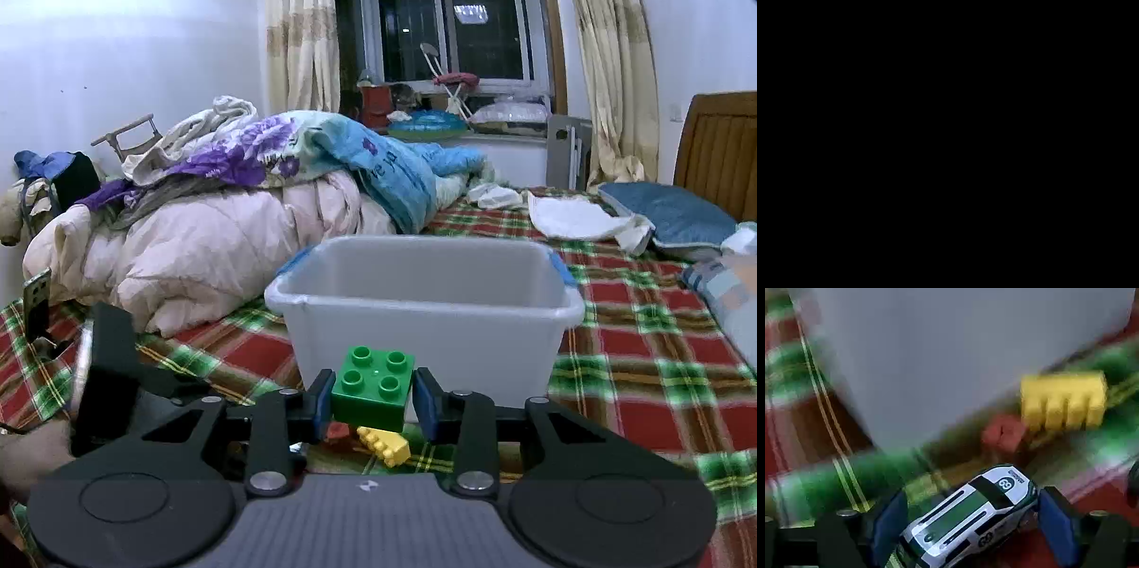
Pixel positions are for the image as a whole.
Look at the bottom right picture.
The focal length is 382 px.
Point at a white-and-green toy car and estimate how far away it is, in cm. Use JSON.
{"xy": [967, 527], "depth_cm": 14.4}
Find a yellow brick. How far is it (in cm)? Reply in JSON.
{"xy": [1063, 402], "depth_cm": 21.0}
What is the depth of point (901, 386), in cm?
19.1
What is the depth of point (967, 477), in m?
0.200
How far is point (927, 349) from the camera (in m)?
0.186
